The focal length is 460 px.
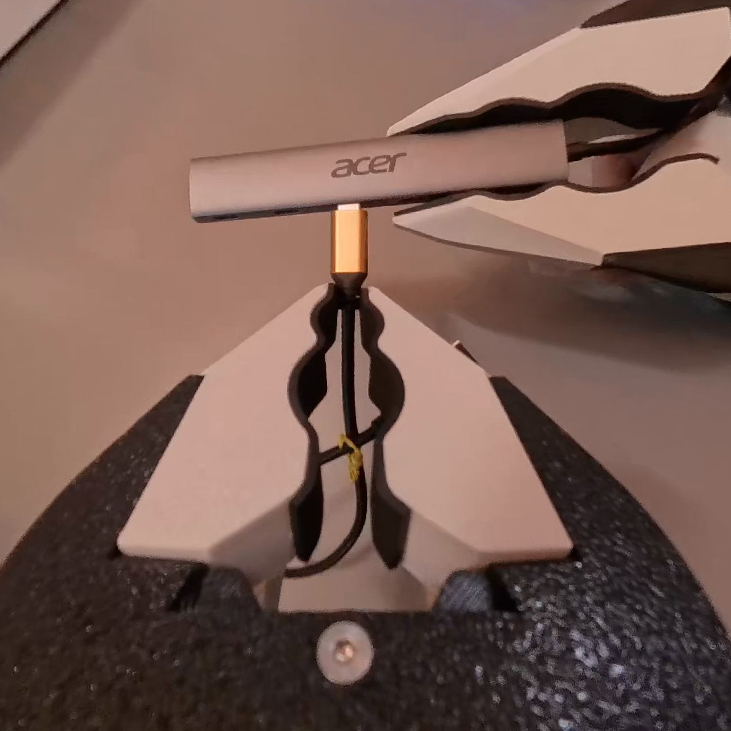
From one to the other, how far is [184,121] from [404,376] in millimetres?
289

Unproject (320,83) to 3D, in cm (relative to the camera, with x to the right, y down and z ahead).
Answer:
(-3.0, -18.6, 29.0)

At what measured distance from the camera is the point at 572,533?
6.9 cm

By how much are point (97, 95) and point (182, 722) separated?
0.384 meters

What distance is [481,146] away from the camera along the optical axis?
140mm

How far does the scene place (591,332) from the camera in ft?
0.789

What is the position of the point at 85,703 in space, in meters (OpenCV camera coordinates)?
(-0.028, 0.034, 0.047)

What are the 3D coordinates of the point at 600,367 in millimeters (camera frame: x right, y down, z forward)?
(117, 0, 236)

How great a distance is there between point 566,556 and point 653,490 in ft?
0.622

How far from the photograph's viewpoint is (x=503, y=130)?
0.461ft

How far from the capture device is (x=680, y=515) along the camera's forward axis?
0.719 feet

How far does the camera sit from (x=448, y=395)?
0.093 m

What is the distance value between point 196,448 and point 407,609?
17.8cm

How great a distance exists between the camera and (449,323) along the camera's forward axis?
0.249 meters

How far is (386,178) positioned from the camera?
0.471 ft

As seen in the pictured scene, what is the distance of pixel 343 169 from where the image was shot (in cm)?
14.4
